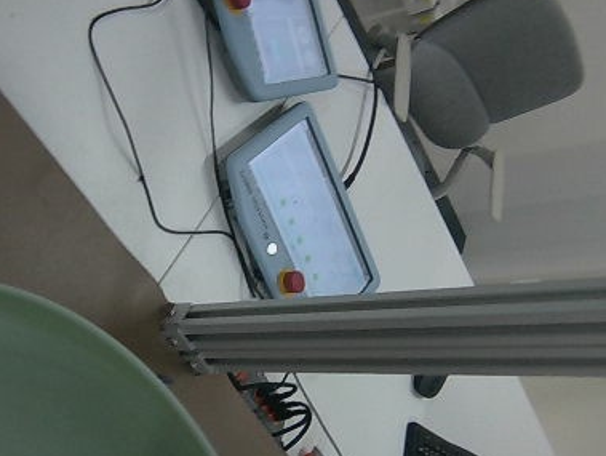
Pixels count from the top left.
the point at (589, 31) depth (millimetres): 2335
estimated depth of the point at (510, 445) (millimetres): 1514
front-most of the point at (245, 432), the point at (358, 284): point at (245, 432)
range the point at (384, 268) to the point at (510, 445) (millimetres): 580
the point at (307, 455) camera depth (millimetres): 934
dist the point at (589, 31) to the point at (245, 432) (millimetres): 2003
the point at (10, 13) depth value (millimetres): 683
